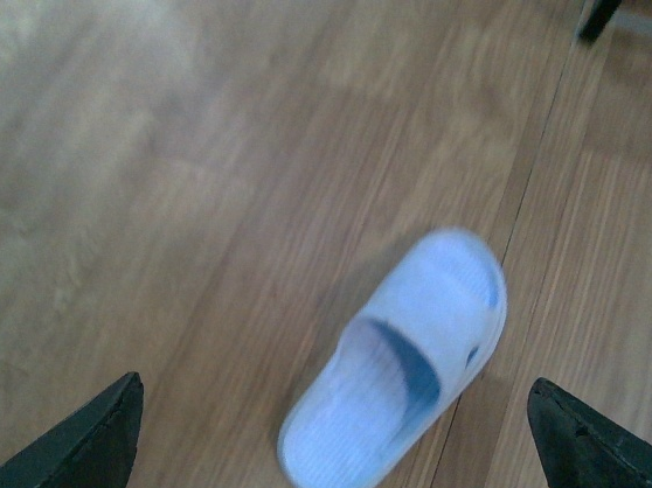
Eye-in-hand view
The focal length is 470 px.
Q: Should you shift left or right to be lined up with the pale blue slide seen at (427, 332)?
A: right
Q: How far from the camera would you say the pale blue slide is, in centimeters?
A: 34.9
